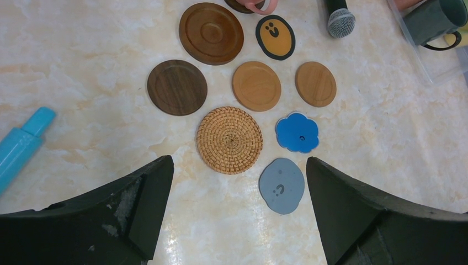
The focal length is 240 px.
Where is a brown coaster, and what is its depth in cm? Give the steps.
Position in the image: (210, 28)
Edge pixels: (181, 18), (240, 48)
Apparent span = √((240 − 181)² + (48 − 18)²) = 66 px
True span ≈ 10.8 cm
Distance = focal length × true span / apparent span = 240 × 10.8 / 66 = 39.3 cm
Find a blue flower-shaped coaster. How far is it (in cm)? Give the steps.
Position in the image: (296, 128)
Edge pixels: (297, 112), (297, 151)
Apparent span = 151 − 112 = 39 px
True span ≈ 7.0 cm
Distance = focal length × true span / apparent span = 240 × 7.0 / 39 = 43.1 cm
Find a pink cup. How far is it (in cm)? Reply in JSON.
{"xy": [270, 10], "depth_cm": 42.9}
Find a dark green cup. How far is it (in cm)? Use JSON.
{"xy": [434, 20], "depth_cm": 51.2}
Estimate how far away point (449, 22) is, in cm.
49.5
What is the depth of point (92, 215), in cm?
7.0
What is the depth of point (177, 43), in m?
0.384
